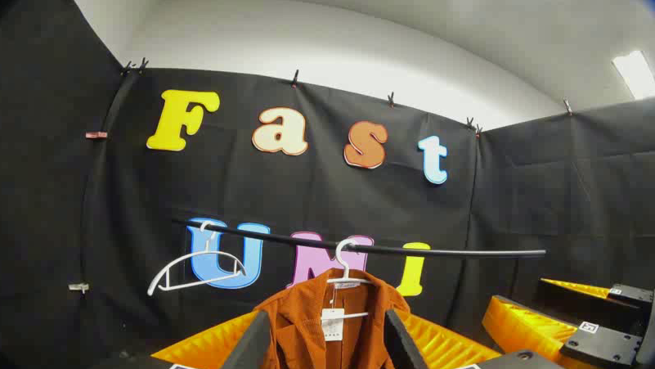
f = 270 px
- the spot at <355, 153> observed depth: 115.0 cm.
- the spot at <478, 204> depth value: 118.3 cm.
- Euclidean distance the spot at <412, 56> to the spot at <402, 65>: 18.5 cm.
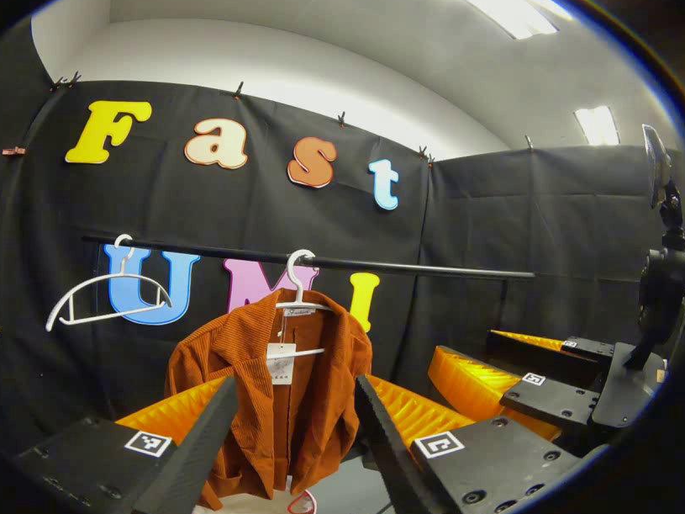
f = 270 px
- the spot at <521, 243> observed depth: 93.8 cm.
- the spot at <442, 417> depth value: 9.3 cm.
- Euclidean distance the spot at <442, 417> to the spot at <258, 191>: 95.9 cm.
